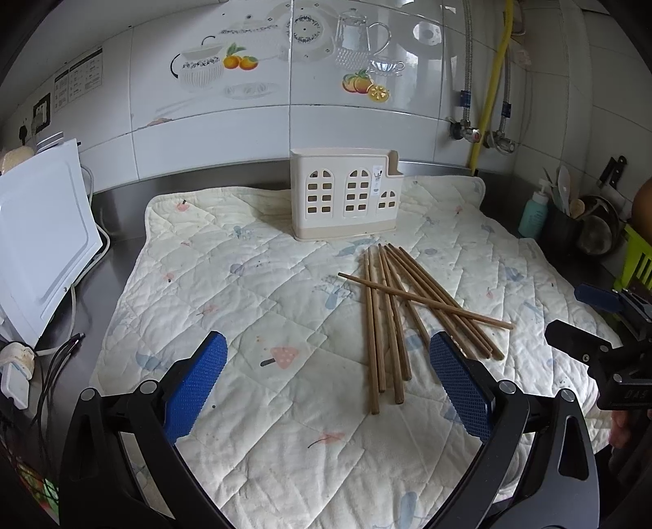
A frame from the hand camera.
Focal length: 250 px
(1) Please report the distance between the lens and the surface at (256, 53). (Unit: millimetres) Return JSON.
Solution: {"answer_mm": 318}
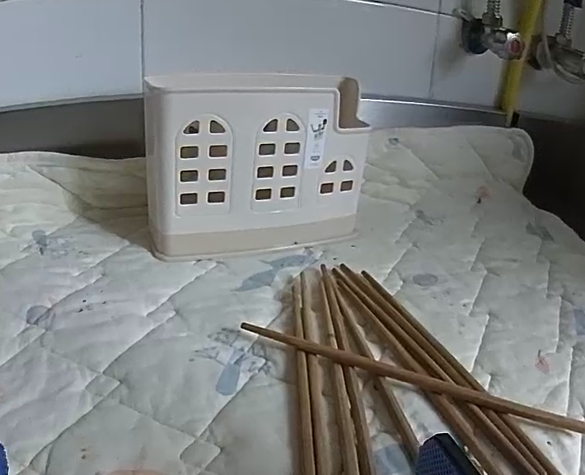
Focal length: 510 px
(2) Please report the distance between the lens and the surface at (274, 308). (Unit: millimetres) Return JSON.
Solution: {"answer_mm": 358}
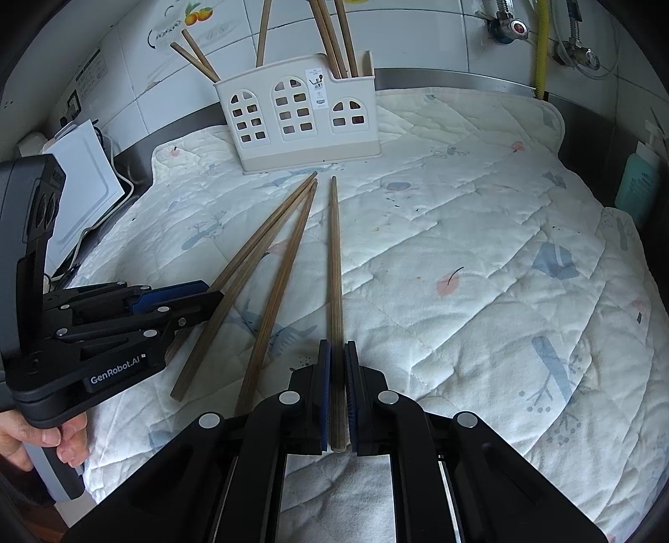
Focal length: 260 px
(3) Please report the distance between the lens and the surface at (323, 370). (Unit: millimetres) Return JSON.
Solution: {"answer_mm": 96}
